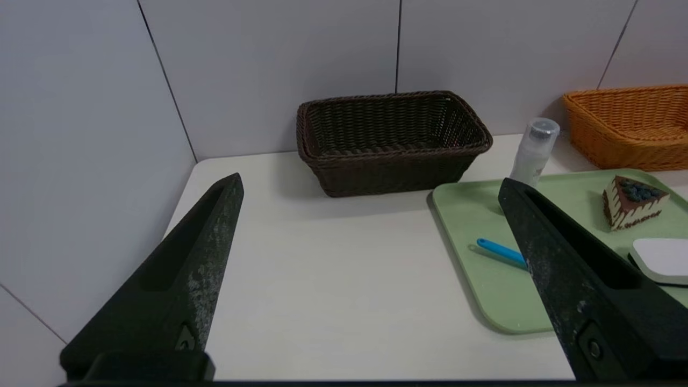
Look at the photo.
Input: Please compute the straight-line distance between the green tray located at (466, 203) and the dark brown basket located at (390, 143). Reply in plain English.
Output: In the real scene, the green tray located at (466, 203) and the dark brown basket located at (390, 143) are separated by 20 cm, point to point.
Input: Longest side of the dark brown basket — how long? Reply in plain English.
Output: Measured along its longest side, the dark brown basket is about 29 cm.
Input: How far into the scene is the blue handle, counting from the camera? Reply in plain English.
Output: From the viewpoint of this photo, the blue handle is 46 cm away.
